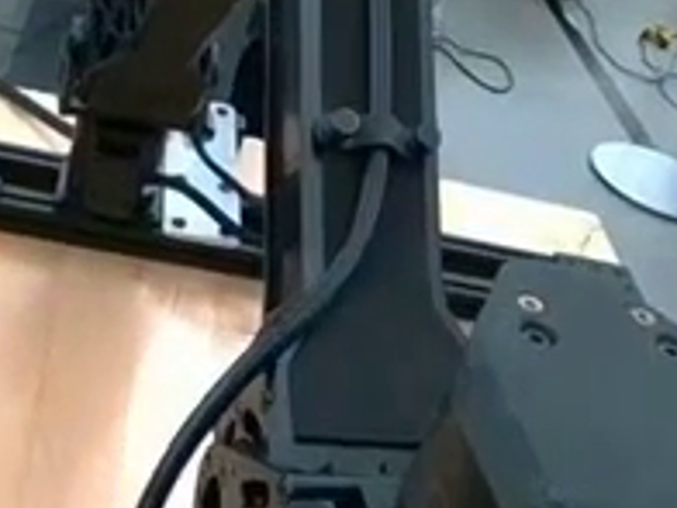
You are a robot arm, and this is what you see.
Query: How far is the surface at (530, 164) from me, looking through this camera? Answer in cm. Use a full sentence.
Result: The surface at (530, 164) sits 306.1 centimeters from the camera.
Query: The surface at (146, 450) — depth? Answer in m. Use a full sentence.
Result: The range from the camera to the surface at (146, 450) is 0.575 meters.
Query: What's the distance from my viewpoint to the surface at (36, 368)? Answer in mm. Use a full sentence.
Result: From where the picture was taken, the surface at (36, 368) is about 605 millimeters away.
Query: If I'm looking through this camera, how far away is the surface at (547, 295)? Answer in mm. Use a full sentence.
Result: Relative to the camera, the surface at (547, 295) sits at a depth of 205 millimeters.
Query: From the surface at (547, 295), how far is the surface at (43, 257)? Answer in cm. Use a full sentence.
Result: The surface at (547, 295) and the surface at (43, 257) are 53.0 centimeters apart.
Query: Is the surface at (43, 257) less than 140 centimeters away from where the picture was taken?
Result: yes
